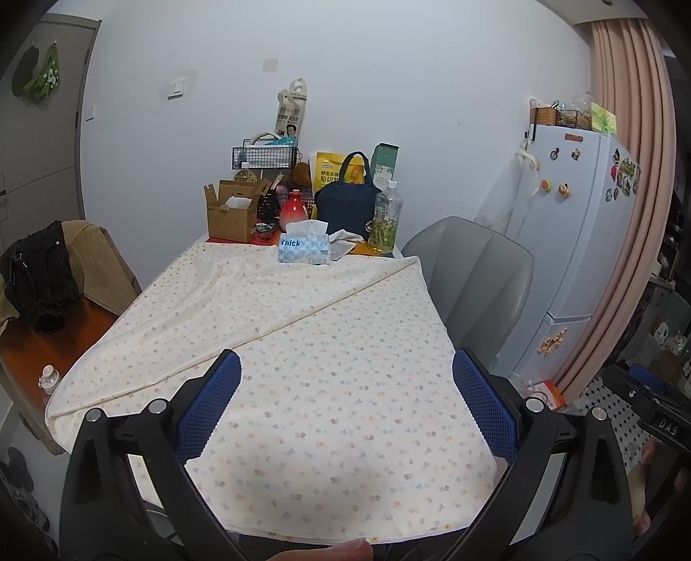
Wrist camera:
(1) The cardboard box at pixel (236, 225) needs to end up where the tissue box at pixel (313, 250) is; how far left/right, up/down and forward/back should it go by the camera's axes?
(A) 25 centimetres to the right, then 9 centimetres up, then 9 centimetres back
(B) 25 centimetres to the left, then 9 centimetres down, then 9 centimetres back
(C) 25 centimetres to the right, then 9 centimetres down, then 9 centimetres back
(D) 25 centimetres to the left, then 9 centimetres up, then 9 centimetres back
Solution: (C)
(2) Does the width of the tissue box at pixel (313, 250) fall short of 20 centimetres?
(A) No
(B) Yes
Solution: (B)
